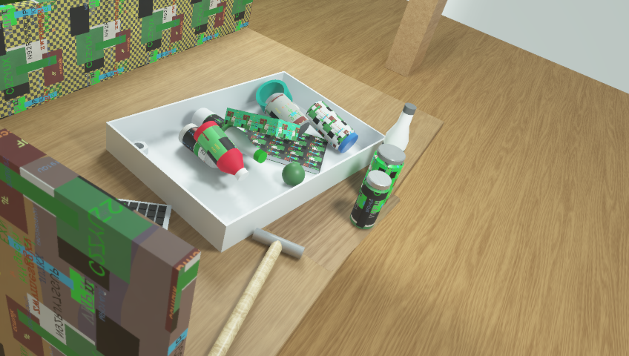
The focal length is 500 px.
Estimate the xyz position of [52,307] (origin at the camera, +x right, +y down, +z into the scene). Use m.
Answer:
(-0.205, 0.101, 0.389)

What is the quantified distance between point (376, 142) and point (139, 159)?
610 millimetres

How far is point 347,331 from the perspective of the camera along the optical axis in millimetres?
1786

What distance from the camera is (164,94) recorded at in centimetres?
140.0

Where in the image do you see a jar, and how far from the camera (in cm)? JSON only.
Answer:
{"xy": [370, 199], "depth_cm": 110.6}

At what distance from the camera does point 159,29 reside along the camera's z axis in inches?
58.11

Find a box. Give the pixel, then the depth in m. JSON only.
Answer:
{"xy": [262, 124], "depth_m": 1.147}

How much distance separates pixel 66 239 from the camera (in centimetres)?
33.0

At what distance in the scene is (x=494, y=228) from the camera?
98.56 inches

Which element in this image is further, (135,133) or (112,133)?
(135,133)

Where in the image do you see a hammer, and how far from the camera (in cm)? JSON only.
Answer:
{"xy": [254, 286], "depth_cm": 92.4}

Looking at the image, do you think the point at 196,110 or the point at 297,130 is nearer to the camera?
the point at 297,130

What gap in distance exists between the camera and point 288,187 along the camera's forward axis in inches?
47.76

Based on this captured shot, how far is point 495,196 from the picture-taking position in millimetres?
2737

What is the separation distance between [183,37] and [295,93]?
1.364 feet

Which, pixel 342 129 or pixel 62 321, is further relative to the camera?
pixel 342 129

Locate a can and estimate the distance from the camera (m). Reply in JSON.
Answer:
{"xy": [287, 112], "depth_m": 1.307}

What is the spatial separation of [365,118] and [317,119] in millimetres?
282

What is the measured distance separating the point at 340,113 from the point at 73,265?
3.802ft

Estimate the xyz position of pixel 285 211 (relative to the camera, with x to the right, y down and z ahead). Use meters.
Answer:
(-0.065, 0.077, 1.133)

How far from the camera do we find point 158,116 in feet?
4.01
